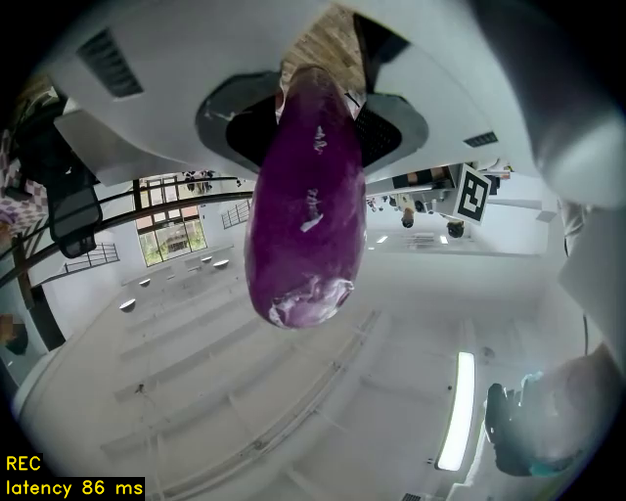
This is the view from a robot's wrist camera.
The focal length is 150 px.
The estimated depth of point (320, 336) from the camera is ninety-seven inches.
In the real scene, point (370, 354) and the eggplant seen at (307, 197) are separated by ninety-one inches, point to point.
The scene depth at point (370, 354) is sixty-eight inches.
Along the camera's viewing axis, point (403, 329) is seventy-nine inches out.
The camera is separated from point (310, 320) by three inches.
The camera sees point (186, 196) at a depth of two hundred four inches.
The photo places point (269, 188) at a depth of three inches.
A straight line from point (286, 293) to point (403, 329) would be one hundred seven inches long.
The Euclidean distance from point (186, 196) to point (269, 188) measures three hundred sixteen inches.
